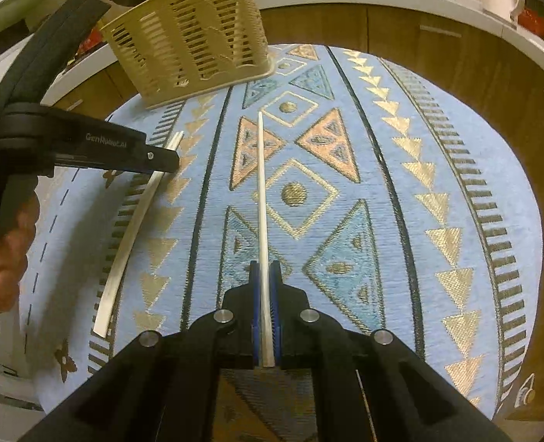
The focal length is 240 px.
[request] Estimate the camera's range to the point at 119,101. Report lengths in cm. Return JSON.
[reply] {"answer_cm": 44.1}
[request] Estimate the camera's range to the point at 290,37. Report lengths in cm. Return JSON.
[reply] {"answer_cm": 37.3}
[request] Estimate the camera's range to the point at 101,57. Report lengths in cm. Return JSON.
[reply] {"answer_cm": 31.9}
